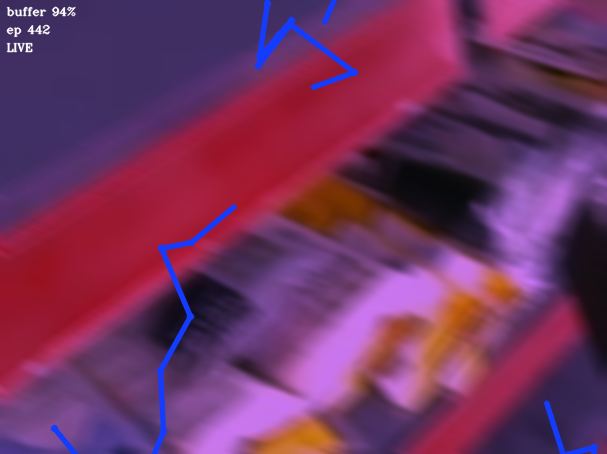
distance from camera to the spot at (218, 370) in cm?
Estimated at 68.9 centimetres.
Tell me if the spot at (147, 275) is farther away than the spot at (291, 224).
nope
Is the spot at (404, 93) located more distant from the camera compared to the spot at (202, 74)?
yep
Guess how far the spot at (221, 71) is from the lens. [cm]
30.9 centimetres, roughly.
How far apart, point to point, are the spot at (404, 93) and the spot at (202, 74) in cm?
Approximately 9.8 centimetres.
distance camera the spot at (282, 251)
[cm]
Somewhere near 73.2 centimetres.
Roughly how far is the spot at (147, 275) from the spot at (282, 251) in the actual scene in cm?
roughly 43.6 centimetres
